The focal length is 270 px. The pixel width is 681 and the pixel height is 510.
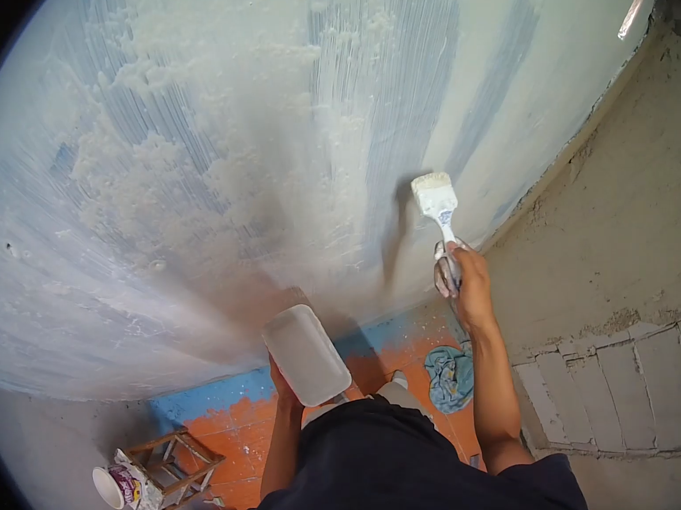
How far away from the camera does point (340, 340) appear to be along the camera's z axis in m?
1.61

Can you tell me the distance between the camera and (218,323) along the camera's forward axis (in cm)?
62.6

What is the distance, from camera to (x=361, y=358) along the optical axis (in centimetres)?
151.3

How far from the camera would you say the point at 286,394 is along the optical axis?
498 millimetres

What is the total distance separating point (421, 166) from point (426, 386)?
1.41m

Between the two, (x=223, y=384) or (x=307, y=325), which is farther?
(x=223, y=384)

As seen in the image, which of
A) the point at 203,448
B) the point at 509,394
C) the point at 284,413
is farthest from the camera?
the point at 203,448

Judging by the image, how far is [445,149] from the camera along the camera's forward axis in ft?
1.18

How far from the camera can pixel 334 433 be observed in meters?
0.42

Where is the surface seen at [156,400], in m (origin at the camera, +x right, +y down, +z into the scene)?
(-1.332, 0.988, 1.382)

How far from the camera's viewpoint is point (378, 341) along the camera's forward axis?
1556mm

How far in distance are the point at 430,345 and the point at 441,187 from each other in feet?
4.60

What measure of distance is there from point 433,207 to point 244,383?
5.215ft

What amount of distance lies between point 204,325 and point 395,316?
1.20 metres

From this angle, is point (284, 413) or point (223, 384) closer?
point (284, 413)

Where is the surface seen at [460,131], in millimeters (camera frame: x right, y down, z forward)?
(166, -179, 331)

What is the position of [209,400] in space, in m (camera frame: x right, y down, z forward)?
(-0.863, 0.908, 1.401)

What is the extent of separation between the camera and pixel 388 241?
592mm

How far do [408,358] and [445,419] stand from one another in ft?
1.42

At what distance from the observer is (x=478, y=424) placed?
14.11 inches

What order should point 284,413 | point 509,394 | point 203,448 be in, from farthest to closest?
point 203,448
point 284,413
point 509,394

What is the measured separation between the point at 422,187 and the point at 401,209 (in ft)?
0.45

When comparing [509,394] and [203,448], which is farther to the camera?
[203,448]
